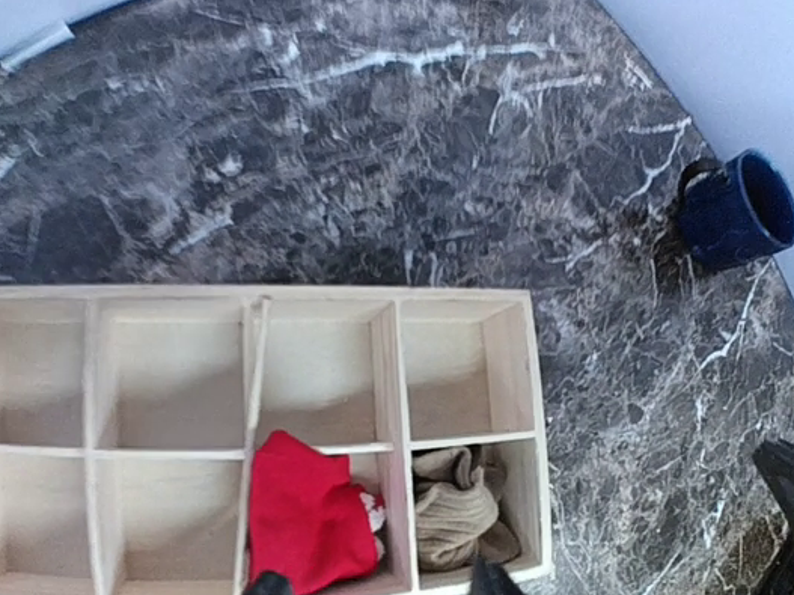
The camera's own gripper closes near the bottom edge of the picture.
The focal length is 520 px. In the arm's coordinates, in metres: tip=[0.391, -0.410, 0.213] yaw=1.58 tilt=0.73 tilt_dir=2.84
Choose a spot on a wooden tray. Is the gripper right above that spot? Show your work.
Wooden tray: at (113, 411)
Going straight down, the gripper lands at: (293, 510)
Gap right in the picture ≈ -0.095 m
Gap up in the picture ≈ 0.046 m
Picture right, in the arm's axes = (cos(yaw), sin(yaw)) = (cos(1.58), sin(1.58)) = (-0.009, 1.000)
Picture up, in the arm's axes = (-sin(yaw), cos(yaw)) = (-1.000, -0.009)
Move = gap right × picture right + gap up × picture up = -0.095 × (-0.009, 1.000) + 0.046 × (-1.000, -0.009) = (-0.045, -0.095) m
Goal = tip + move = (0.391, -0.410) + (-0.045, -0.095) = (0.346, -0.505) m
Length of the move = √((-0.045)² + (-0.095)²) = 0.105 m
Lined up (within 0.02 m)? 0.105 ≥ 0.02, so no
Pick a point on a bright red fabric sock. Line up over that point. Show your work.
Bright red fabric sock: at (311, 535)
Going straight down, the gripper lands at: (293, 510)
Gap right in the picture ≈ 0.009 m
Gap up in the picture ≈ -0.013 m
Picture right, in the arm's axes = (cos(yaw), sin(yaw)) = (cos(1.58), sin(1.58)) = (-0.009, 1.000)
Picture up, in the arm's axes = (-sin(yaw), cos(yaw)) = (-1.000, -0.009)
Move = gap right × picture right + gap up × picture up = 0.009 × (-0.009, 1.000) + (-0.013) × (-1.000, -0.009) = (0.013, 0.009) m
Goal = tip + move = (0.391, -0.410) + (0.013, 0.009) = (0.404, -0.401) m
Length of the move = √(0.013² + 0.009²) = 0.016 m
Lined up already (within 0.02 m)? 0.016 < 0.02, so yes
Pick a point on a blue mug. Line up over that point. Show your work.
Blue mug: at (739, 214)
Going straight down, the gripper lands at: (293, 510)
Gap right in the picture ≈ 0.332 m
Gap up in the picture ≈ 0.186 m
Picture right, in the arm's axes = (cos(yaw), sin(yaw)) = (cos(1.58), sin(1.58)) = (-0.009, 1.000)
Picture up, in the arm's axes = (-sin(yaw), cos(yaw)) = (-1.000, -0.009)
Move = gap right × picture right + gap up × picture up = 0.332 × (-0.009, 1.000) + 0.186 × (-1.000, -0.009) = (-0.189, 0.330) m
Goal = tip + move = (0.391, -0.410) + (-0.189, 0.330) = (0.202, -0.080) m
Length of the move = √((-0.189)² + 0.330²) = 0.380 m
Lined up already (within 0.02 m)? 0.380 ≥ 0.02, so no
